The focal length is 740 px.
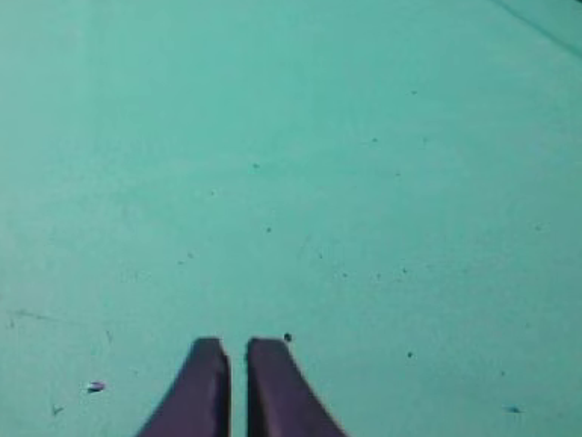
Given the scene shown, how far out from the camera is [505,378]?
26.4 cm

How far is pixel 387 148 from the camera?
14.17 inches

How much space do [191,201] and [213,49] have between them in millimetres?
134

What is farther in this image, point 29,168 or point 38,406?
point 29,168

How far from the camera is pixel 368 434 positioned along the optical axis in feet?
0.828

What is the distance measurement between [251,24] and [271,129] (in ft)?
0.353

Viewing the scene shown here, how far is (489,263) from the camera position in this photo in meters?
0.303

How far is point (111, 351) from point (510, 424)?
5.71 inches

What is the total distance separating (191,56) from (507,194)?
0.205m

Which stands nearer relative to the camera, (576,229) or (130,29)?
(576,229)

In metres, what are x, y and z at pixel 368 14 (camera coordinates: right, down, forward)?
(0.047, -0.125, 0.452)

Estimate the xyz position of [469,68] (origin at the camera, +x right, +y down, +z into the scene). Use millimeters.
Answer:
(95, -80, 401)

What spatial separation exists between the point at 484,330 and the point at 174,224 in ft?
0.459

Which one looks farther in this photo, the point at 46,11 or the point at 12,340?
the point at 46,11

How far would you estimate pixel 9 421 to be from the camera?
0.265 meters

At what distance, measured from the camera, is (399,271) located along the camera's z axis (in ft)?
0.996

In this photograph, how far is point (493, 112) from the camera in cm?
37.2

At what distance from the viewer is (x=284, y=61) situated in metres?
0.424

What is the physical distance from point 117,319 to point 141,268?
0.028m

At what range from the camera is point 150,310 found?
29.9 centimetres

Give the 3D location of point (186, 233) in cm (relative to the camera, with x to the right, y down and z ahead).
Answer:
(-4.7, 0.7, 33.0)
